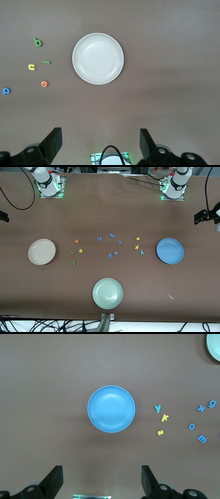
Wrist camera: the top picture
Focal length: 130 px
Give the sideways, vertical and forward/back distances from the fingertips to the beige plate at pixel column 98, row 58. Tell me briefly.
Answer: About 3.7 centimetres to the left, 11.3 centimetres up and 38.6 centimetres forward.
